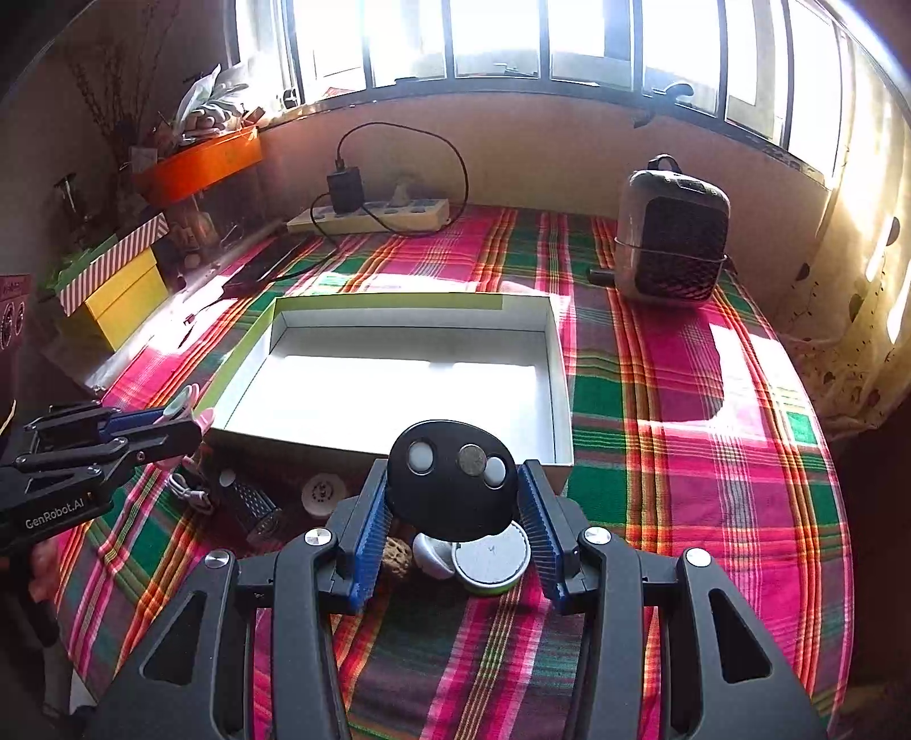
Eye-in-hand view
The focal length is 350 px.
Q1. How far away does the small heater seen at x=672, y=227 sit from the point where this was shot (m)?
A1. 0.240

Q2. Identify the one closer to the camera: the orange tray seen at x=213, y=160 or the black disc seen at x=450, y=504.
A2. black disc

Q3. How wide do my fingers need to spread to hold the black disc seen at x=450, y=504 (m)?
A3. 0.041

Q4. I'm wondering how far the orange tray seen at x=213, y=160 is from the small heater seen at x=672, y=227. In m, please.
A4. 0.632

